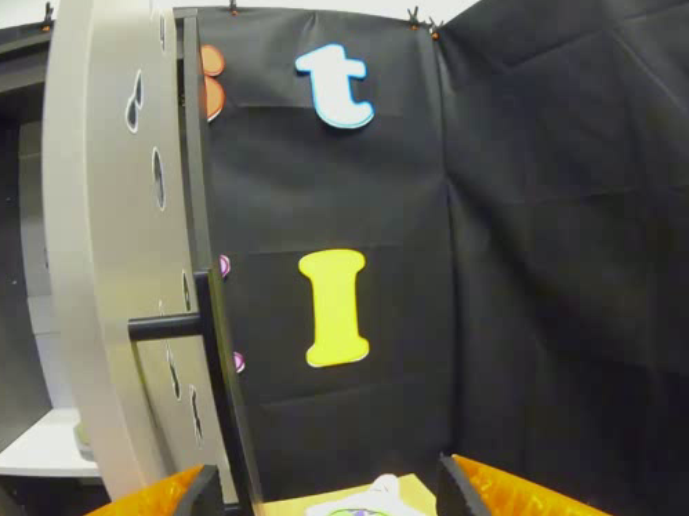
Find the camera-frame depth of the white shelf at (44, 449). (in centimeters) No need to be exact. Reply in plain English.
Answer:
I'd estimate 49cm.
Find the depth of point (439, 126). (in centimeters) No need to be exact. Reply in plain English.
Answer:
I'd estimate 126cm.
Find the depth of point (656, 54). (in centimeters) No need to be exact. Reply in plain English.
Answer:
I'd estimate 62cm.
